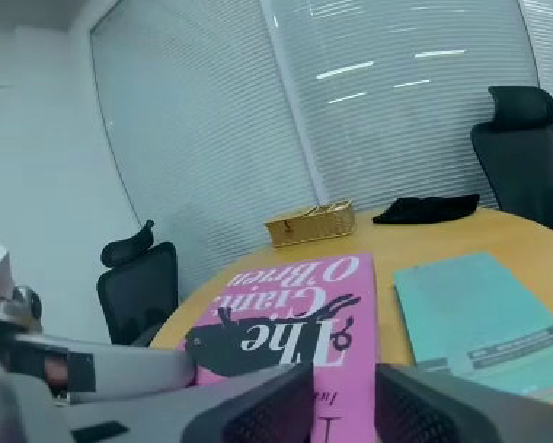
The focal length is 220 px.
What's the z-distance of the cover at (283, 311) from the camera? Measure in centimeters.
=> 14.8 cm
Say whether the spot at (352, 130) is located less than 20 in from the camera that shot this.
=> no
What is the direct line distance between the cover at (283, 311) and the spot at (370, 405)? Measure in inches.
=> 3.3 in
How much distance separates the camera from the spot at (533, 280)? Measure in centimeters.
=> 17.1 cm
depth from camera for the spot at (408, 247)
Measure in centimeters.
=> 43.2 cm
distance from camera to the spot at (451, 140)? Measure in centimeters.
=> 65.9 cm
